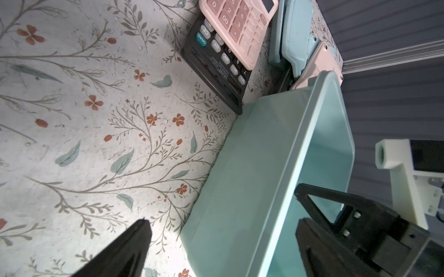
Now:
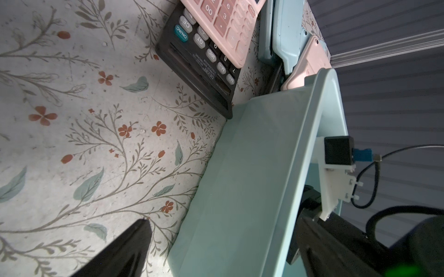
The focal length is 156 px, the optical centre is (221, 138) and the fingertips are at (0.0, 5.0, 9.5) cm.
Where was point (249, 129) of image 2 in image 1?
[257, 124]
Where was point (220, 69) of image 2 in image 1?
[233, 70]
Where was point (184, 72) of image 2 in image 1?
[203, 72]
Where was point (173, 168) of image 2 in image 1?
[188, 155]
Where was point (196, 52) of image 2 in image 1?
[213, 55]
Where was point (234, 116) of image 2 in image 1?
[244, 113]
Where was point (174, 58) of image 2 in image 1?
[195, 60]
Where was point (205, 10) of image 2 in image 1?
[222, 19]
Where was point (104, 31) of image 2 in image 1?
[140, 38]
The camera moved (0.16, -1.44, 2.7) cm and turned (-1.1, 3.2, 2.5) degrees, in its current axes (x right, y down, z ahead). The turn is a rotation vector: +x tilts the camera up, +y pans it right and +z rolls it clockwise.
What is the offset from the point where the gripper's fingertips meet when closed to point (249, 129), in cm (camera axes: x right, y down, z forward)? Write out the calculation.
In image 1: (257, 124)
Lens distortion: small
With the camera's turn undone = (257, 124) rotated by (1.1, -3.2, -2.5) degrees = (247, 120)
Parallax in y = 120 - 129 = -9 px, too small to triangulate
Estimated depth ≈ 19.8 cm
Right of the camera = (x - centre x) × depth / focal length = (249 - 221) × 19.8 / 156 = 3.6 cm
Down from the camera = (y - centre y) × depth / focal length = (129 - 138) × 19.8 / 156 = -1.1 cm
From the fingertips = (right, down, depth) - fingertips = (3.6, -1.1, 19.8) - (0.0, 5.0, 9.5) = (3.6, -6.1, 10.3) cm
Would closing now pinch that exact spot? no
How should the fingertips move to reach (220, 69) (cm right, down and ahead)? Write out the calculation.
In image 1: (233, 70)
Lens distortion: small
With the camera's turn undone = (233, 70) rotated by (1.1, -3.2, -2.5) degrees = (221, 66)
Parallax in y = 66 - 69 = -3 px, too small to triangulate
Estimated depth ≈ 21.5 cm
Right of the camera ≈ -0.1 cm
Down from the camera ≈ -8.9 cm
From the fingertips = (right, down, depth) - fingertips = (-0.1, -8.9, 21.5) - (0.0, 5.0, 9.5) = (-0.1, -13.9, 12.0) cm
Would closing now pinch that exact spot? no
